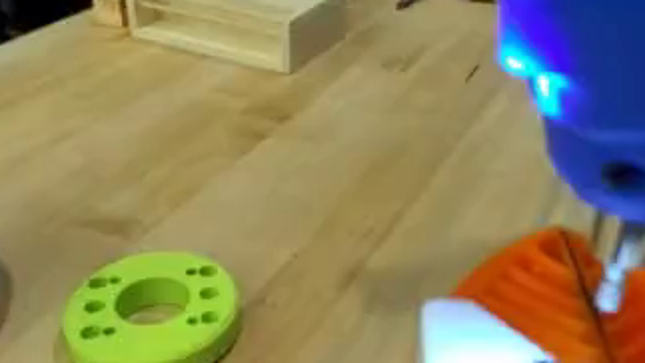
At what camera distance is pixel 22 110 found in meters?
0.612

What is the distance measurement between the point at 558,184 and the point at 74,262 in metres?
0.332

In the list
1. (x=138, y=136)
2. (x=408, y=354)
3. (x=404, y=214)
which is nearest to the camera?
(x=408, y=354)

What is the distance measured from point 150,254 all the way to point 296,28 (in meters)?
0.321

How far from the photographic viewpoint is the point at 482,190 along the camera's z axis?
514 millimetres

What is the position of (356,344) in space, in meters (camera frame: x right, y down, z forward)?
(0.019, 0.087, 0.385)

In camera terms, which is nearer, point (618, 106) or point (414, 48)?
point (618, 106)

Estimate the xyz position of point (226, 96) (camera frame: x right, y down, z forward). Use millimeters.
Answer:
(-81, -73, 637)

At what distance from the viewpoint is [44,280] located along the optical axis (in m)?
0.431

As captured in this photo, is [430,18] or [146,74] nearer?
[146,74]

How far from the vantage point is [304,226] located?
47.7 cm

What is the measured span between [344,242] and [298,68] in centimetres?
27.1

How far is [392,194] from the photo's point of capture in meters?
0.510

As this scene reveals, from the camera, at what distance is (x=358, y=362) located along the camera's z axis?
1.231 ft

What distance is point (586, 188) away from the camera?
0.330ft

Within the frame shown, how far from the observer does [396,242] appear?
462mm

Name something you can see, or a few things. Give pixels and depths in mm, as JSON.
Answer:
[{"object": "green disc", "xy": [150, 312], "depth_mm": 402}]

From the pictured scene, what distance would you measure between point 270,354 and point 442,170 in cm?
21.9
